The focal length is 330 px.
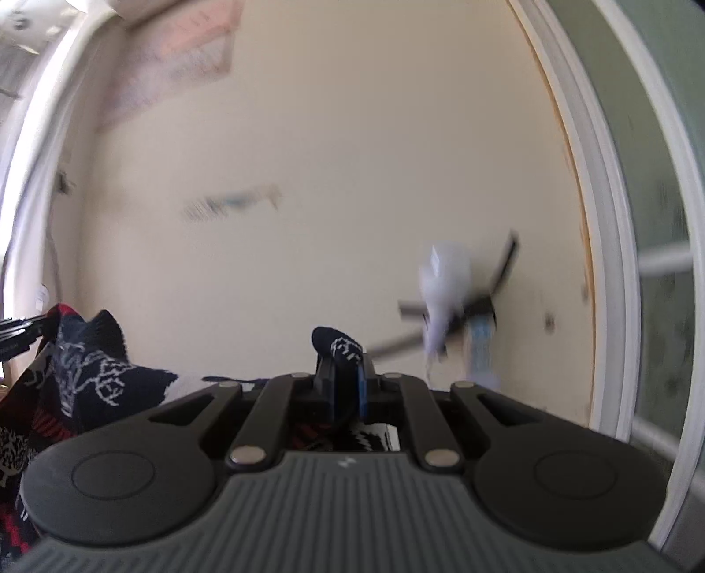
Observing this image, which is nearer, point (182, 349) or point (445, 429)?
point (445, 429)

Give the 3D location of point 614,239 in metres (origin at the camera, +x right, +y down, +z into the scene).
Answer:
(0.414, -0.080, 0.384)

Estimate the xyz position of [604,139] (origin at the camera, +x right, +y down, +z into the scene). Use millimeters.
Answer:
(428, -252, 380)

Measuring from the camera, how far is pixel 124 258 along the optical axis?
652 millimetres

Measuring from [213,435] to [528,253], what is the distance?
1.789 ft

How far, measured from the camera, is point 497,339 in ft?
1.598

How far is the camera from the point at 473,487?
48 mm

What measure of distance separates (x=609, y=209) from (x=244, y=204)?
2.117ft

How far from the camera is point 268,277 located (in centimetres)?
57.0

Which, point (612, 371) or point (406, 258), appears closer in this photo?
point (612, 371)

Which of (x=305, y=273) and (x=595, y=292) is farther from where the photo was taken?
(x=305, y=273)

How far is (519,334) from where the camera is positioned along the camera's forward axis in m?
0.479

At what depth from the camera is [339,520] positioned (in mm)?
41

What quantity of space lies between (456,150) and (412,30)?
326mm

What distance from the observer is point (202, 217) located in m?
0.603

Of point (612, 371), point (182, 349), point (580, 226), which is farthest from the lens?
point (182, 349)

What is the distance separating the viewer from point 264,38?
59.7 cm

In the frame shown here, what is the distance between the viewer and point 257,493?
46 millimetres

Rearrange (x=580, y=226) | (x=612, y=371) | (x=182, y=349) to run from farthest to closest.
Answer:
(x=182, y=349)
(x=580, y=226)
(x=612, y=371)

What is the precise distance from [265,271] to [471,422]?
53.6 centimetres

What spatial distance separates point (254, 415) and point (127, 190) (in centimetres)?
84.7

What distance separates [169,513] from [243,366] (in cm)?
57.1

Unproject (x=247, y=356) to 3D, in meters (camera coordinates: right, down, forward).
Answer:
(-0.186, 0.120, 0.573)
